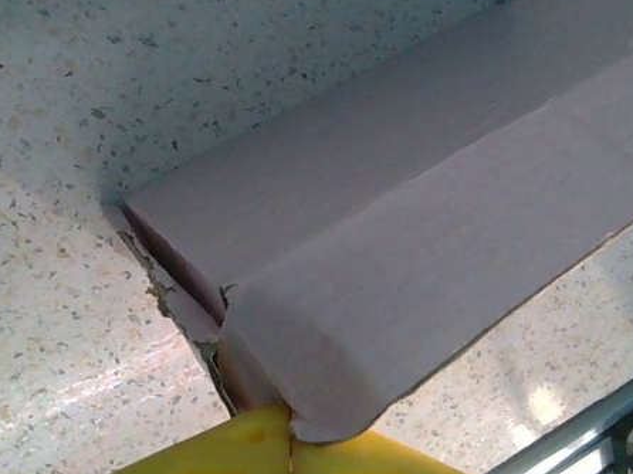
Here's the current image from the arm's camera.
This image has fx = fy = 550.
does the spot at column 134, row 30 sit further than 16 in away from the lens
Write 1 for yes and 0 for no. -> 0
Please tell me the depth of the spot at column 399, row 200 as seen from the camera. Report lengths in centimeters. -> 9.9
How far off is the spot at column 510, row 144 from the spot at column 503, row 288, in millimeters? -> 32
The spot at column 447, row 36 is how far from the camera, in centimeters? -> 22.4
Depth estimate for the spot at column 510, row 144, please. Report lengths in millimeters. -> 104
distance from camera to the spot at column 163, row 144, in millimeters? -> 204
